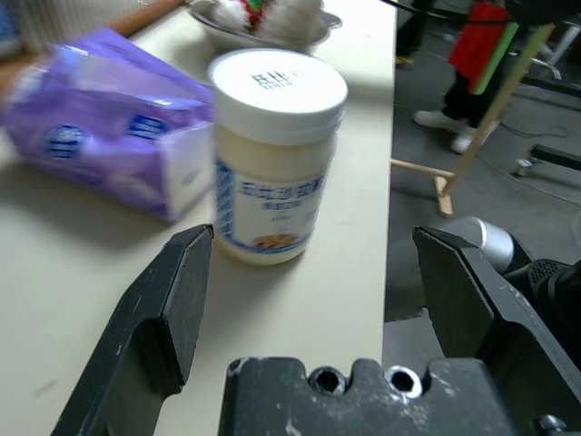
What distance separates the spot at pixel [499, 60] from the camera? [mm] 1077 millimeters.
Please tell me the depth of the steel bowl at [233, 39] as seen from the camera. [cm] 33.8 centimeters.
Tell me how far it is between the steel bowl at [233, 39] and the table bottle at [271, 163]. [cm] 24.7 centimeters.
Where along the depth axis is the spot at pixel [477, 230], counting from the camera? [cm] 40.4 centimeters.
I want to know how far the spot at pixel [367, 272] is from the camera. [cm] 19.6 centimeters.
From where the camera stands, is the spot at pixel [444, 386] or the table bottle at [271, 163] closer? The spot at pixel [444, 386].
